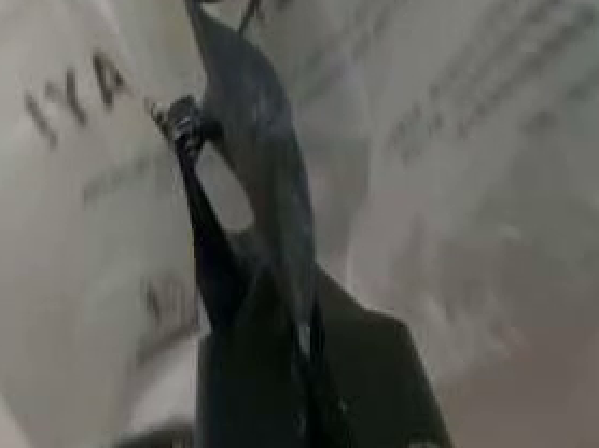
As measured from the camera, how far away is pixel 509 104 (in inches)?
10.92

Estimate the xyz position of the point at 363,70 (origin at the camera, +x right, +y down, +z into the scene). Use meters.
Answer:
(0.025, -0.047, 0.301)

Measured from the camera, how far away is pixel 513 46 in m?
0.273

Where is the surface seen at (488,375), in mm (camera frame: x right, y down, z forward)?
(95, 59, 368)

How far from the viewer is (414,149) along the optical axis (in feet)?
0.976

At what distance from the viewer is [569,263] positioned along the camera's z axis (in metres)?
0.303

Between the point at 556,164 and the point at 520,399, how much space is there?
126 mm

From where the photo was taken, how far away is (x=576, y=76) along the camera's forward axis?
0.267 m

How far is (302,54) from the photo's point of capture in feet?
1.011

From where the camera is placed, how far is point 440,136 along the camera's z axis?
29.1 cm

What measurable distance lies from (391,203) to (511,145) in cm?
5.2

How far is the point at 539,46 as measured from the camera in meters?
0.269

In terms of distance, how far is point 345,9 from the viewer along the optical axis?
298mm

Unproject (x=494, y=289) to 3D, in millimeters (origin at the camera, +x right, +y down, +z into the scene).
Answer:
(82, 22, 311)
